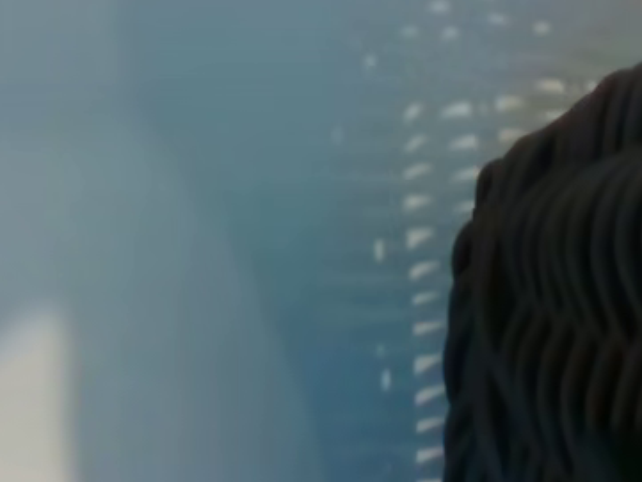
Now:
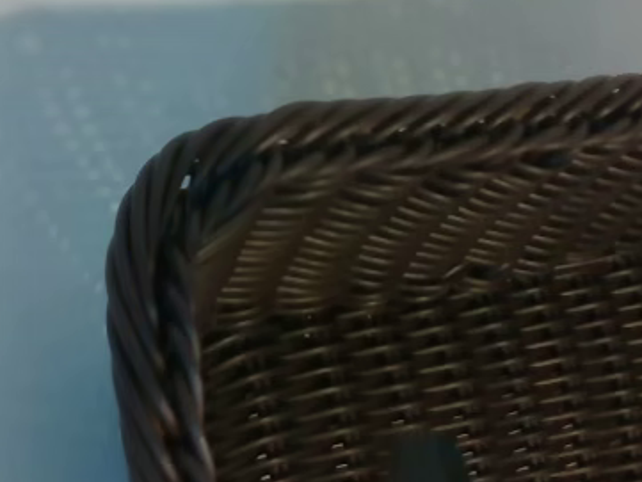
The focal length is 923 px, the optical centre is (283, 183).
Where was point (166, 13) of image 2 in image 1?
out of view
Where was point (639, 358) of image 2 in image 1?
out of view
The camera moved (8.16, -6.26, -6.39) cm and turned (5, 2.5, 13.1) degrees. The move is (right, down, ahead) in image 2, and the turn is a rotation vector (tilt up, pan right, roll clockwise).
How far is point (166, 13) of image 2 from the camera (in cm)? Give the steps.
Same point in image 1: out of view, so can't triangulate
Depth by eye ≈ 35.5 cm
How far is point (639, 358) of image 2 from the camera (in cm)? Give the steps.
Same point in image 1: out of view, so can't triangulate
Depth by eye ≈ 39.7 cm
